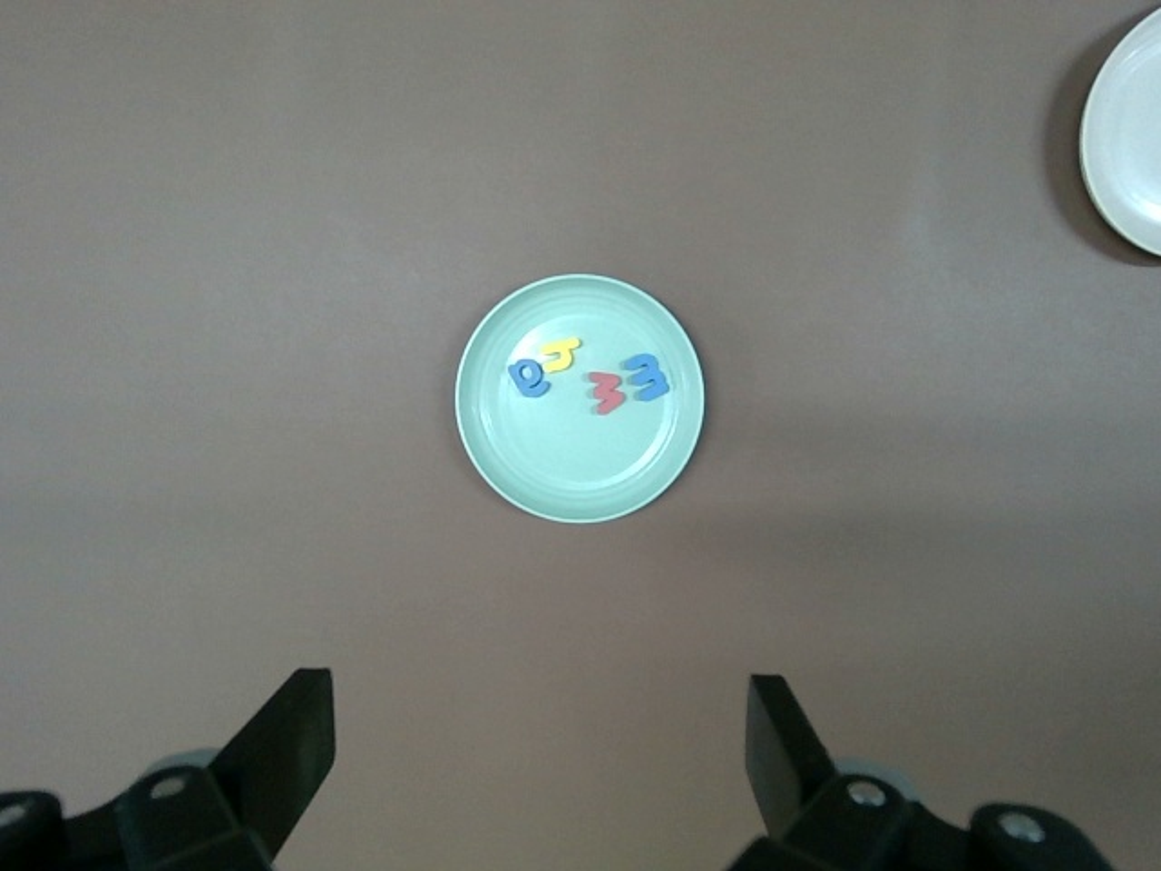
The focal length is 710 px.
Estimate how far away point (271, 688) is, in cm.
62.3
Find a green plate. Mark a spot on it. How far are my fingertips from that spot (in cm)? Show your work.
Where the fingertips would meet: at (542, 709), depth ≈ 16.4 cm
Green plate: at (577, 381), depth ≈ 57.9 cm
Forward = object depth − fingertip depth = 57.9 − 16.4 = 41.5 cm
Right of the fingertips ≈ 0.3 cm
Down from the fingertips ≈ -11.3 cm
Distance = √(forward² + right² + down²) = √(41.5² + 0.3² + (-11.3)²) = 43.0 cm
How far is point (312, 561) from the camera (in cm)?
60.9
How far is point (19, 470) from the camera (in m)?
0.603
